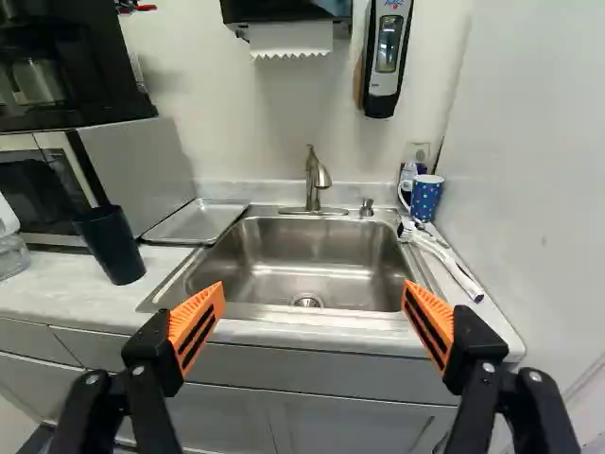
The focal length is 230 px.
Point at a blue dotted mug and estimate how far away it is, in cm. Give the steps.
Position in the image: (427, 189)
Edge pixels: (417, 218), (431, 175)
Span in pixels = √((431 − 417)² + (218 − 175)²) = 45 px
Actual span ≈ 13.5 cm
Distance = focal length × actual span / span in pixels = 230 × 13.5 / 45 = 69.0 cm
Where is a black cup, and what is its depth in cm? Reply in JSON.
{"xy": [104, 227], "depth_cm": 44.8}
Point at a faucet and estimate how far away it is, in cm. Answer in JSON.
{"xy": [318, 175], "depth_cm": 75.4}
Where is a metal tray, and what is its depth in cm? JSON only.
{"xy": [198, 224], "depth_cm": 77.2}
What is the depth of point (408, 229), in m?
0.628
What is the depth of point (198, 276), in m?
0.568
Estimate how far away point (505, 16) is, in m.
0.442
